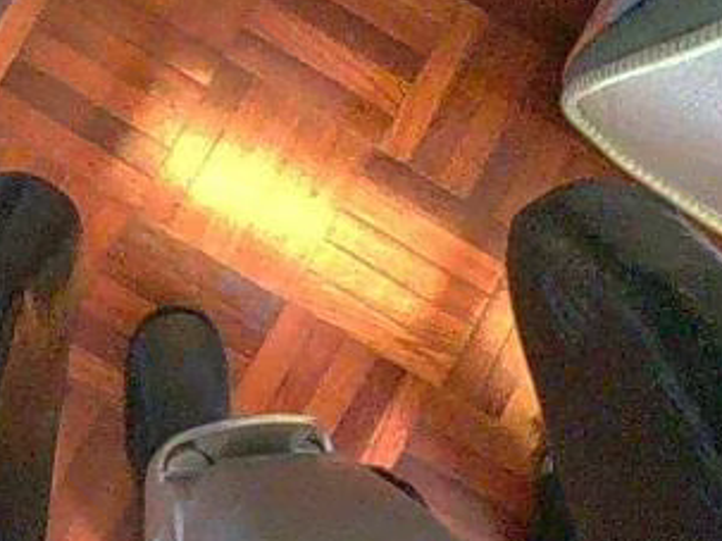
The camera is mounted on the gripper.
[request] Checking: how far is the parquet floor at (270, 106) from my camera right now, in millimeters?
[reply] The depth is 662 millimeters.
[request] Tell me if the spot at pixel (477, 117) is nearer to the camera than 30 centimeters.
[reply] nope
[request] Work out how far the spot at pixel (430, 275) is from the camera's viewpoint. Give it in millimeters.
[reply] Somewhere near 691 millimeters.
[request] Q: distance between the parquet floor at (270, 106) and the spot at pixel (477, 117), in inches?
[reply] About 5.8 inches.
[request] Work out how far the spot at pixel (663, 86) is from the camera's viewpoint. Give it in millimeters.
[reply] Its depth is about 524 millimeters.
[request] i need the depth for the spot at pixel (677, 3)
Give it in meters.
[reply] Looks like 0.480 meters.
